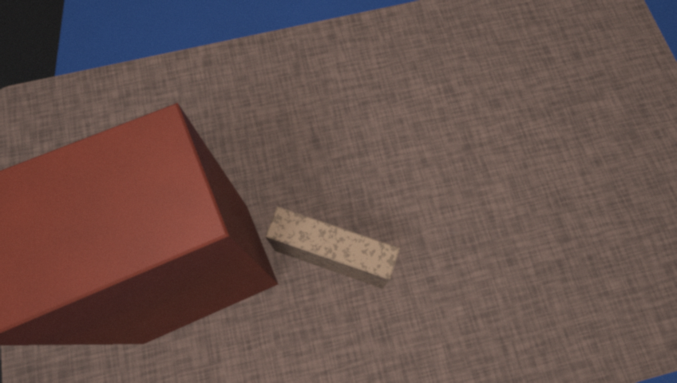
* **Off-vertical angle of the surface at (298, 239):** 90 deg
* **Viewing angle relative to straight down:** 17 deg
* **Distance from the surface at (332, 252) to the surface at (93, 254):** 11.7 cm
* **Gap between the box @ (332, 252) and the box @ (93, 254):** 0.5 cm
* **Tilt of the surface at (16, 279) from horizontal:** 0 deg
